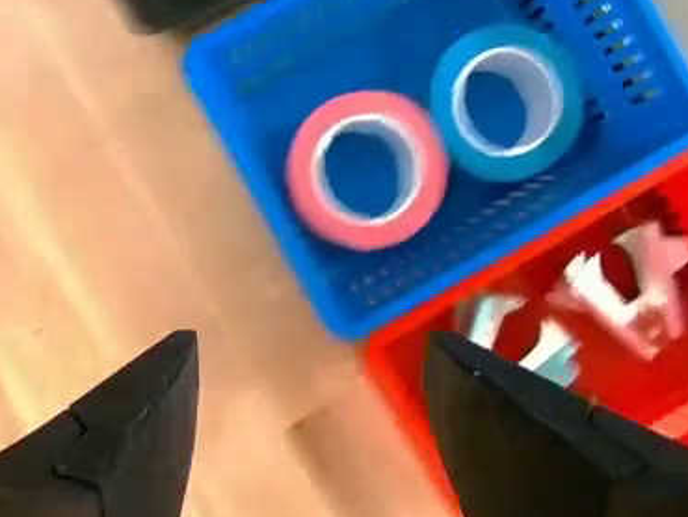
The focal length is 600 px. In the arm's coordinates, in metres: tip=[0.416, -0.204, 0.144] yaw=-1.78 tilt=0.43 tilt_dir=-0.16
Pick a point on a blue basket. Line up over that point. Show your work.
Blue basket: pixel (623, 71)
Spot straight below the gripper: (293, 321)
Gap right in the image ≈ 0.121 m
Gap up in the image ≈ 0.095 m
Image right, in the arm's axes = (cos(yaw), sin(yaw)) = (cos(-1.78), sin(-1.78)) = (-0.208, -0.978)
Image up, in the arm's axes = (-sin(yaw), cos(yaw)) = (0.978, -0.208)
Move = gap right × image right + gap up × image up = 0.121 × (-0.208, -0.978) + 0.095 × (0.978, -0.208) = (0.068, -0.138) m
Target = tip + move = (0.416, -0.204) + (0.068, -0.138) = (0.484, -0.342) m
Length of the move = √(0.068² + (-0.138)²) = 0.154 m
Lined up to begin with (within 0.02 m)? 0.154 ≥ 0.02, so no
